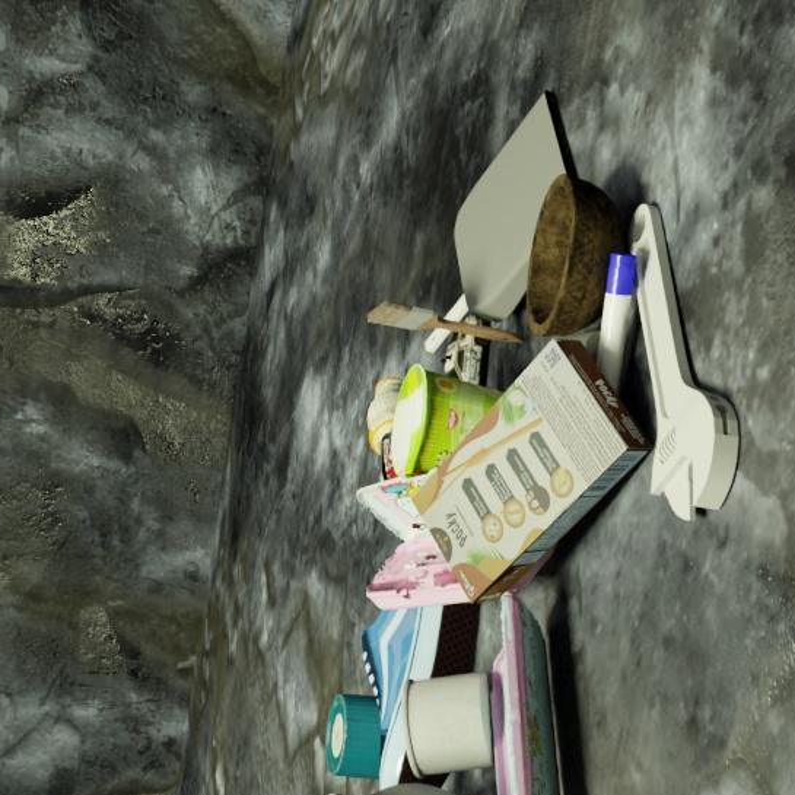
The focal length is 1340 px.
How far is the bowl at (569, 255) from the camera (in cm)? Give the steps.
Endpoints: (595, 185), (549, 337)
True size ~ 12.0 cm
Size in pixels = sqrt((595 - 549)**2 + (337 - 185)**2) = 159 px
Depth = focal length * true size / size in pixels = 1340 * 12.0 / 159 = 101.1 cm
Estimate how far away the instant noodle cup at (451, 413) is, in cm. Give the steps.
Endpoints: (444, 374), (412, 476)
True size ~ 9.3 cm
Size in pixels = sqrt((444 - 412)**2 + (476 - 374)**2) = 107 px
Depth = focal length * true size / size in pixels = 1340 * 9.3 / 107 = 116.5 cm
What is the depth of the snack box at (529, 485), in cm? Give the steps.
Endpoints: (611, 386), (443, 557)
True size ~ 17.7 cm
Size in pixels = sqrt((611 - 443)**2 + (557 - 386)**2) = 240 px
Depth = focal length * true size / size in pixels = 1340 * 17.7 / 240 = 98.8 cm
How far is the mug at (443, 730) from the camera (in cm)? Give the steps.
Endpoints: (447, 676), (447, 774)
True size ~ 8.4 cm
Size in pixels = 774 - 676 = 98 px
Depth = focal length * true size / size in pixels = 1340 * 8.4 / 98 = 114.9 cm
